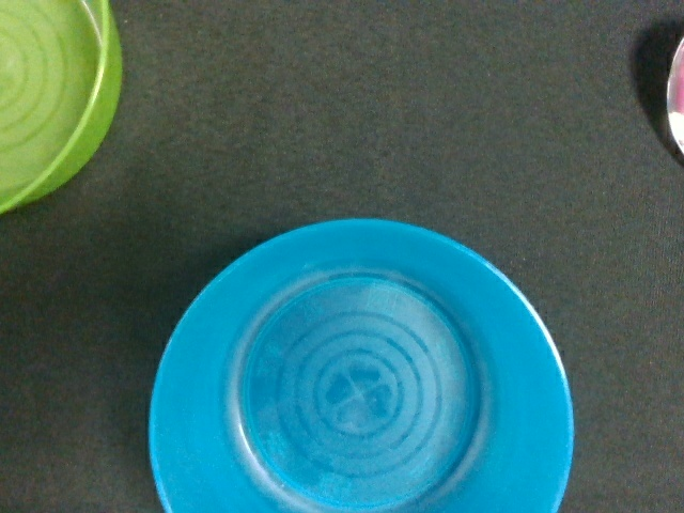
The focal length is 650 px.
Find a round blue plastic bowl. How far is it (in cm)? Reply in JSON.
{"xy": [359, 368], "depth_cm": 23.1}
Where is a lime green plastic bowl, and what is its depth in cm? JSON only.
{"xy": [60, 47], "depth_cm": 23.2}
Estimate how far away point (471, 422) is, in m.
0.229
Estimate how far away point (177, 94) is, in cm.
23.2
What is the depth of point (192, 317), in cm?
18.8
